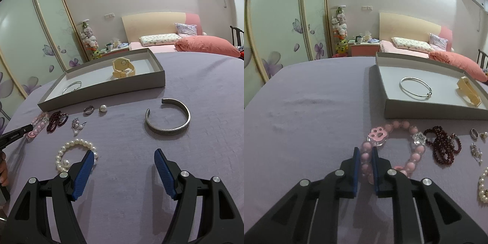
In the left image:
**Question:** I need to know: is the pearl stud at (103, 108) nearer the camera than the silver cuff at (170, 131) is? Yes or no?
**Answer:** No.

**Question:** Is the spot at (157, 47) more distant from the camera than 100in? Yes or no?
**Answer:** No.

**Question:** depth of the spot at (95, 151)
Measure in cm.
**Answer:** 15cm.

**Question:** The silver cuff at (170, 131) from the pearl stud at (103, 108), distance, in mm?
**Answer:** 119mm.

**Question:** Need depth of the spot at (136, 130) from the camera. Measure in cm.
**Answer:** 16cm.

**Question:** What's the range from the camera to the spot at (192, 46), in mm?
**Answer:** 745mm.

